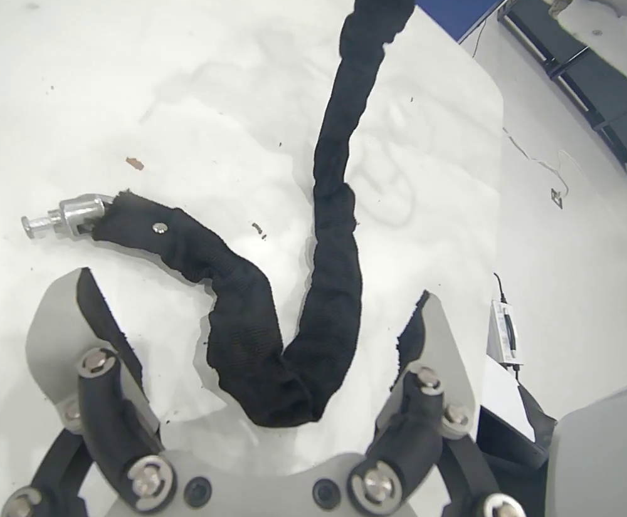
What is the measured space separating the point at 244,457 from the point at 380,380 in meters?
0.098

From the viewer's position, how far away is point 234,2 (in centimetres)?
26.7

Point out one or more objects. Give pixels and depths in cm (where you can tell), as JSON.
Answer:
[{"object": "chain lock", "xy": [332, 248]}, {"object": "silvery metal pin", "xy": [61, 218], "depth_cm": 12.4}, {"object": "desk", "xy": [4, 69], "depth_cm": 14.0}]

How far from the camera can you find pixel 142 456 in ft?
0.179

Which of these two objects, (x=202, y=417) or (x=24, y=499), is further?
(x=202, y=417)

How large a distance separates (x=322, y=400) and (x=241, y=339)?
5.4 centimetres

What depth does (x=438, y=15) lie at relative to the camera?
2.905 ft

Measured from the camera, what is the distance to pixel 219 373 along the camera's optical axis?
135 millimetres

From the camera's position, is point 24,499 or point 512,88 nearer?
point 24,499

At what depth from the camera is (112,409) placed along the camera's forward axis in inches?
2.26

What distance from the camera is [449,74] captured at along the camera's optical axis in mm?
441

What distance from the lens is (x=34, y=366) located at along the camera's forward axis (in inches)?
2.60

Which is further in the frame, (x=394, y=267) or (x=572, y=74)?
(x=572, y=74)

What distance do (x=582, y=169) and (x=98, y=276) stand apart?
3645 millimetres

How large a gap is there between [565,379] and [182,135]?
1.948 metres

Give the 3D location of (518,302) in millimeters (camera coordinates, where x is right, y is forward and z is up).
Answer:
(955, 1518, -207)

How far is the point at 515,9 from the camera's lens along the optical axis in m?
3.242

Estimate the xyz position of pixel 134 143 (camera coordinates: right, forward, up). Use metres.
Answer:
(-0.104, 0.165, 0.069)
